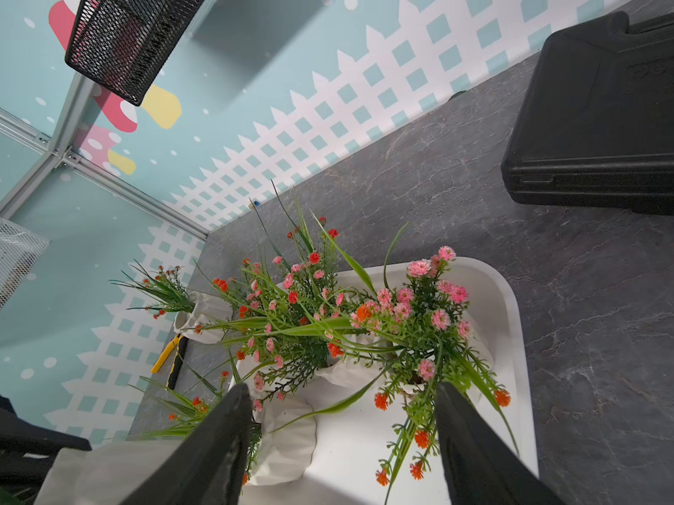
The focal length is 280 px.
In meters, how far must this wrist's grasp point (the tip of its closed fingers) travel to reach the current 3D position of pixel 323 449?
0.299

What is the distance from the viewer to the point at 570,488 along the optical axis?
20.4 centimetres

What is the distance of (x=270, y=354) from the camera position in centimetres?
25.1

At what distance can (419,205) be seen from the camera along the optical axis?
0.413 meters

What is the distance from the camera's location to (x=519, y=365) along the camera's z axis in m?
0.195

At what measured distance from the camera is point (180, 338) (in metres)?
0.701

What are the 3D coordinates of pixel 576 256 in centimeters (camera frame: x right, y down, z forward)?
(22.6, 0.3, 26.0)

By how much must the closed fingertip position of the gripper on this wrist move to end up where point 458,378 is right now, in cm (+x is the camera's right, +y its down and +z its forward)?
(6.9, 2.1, 7.0)

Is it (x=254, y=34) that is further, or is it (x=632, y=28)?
(x=254, y=34)

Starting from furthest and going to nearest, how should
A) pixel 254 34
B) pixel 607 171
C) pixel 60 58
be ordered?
pixel 60 58 > pixel 254 34 > pixel 607 171

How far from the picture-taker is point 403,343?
17.6 centimetres

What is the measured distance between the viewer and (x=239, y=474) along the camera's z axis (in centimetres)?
8.9

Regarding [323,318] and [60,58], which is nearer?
[323,318]

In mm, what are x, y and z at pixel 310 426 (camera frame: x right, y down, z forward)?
(-33, 200, 356)

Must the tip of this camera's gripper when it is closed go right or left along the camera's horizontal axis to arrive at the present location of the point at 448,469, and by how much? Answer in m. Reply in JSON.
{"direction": "right", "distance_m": 0.031}

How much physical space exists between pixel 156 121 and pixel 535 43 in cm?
76.2

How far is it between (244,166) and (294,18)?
1.185ft

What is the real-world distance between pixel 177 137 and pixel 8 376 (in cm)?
59.6

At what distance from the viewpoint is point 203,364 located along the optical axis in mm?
610

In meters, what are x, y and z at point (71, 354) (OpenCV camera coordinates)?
(-0.636, 0.228, 0.701)

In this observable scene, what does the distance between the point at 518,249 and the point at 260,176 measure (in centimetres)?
63.3

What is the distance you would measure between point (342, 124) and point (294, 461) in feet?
1.790

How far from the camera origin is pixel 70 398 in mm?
686

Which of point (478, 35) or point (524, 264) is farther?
point (478, 35)

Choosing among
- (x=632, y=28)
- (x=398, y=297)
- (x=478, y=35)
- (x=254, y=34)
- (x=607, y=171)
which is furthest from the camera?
(x=254, y=34)

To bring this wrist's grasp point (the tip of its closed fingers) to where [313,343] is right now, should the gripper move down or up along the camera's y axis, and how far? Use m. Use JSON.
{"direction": "down", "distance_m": 0.032}

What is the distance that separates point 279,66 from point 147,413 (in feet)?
2.486
